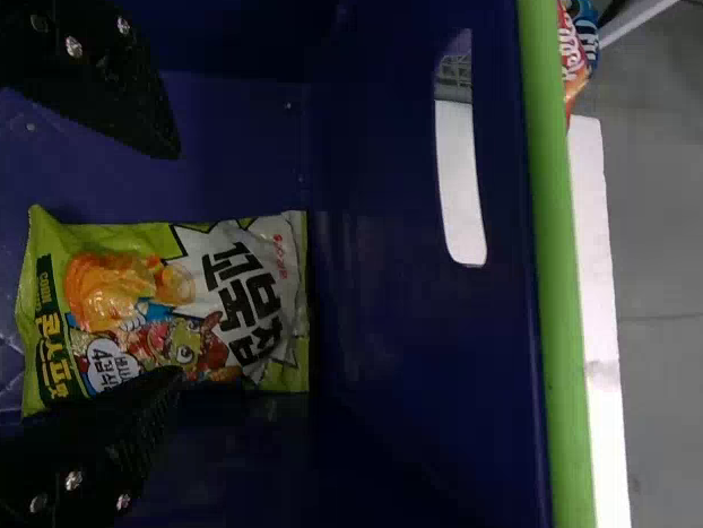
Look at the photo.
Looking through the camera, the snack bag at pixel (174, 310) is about 365 mm away.
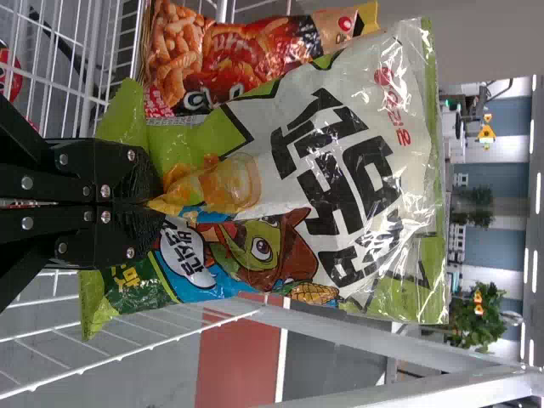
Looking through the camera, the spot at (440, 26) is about 1362 mm away.
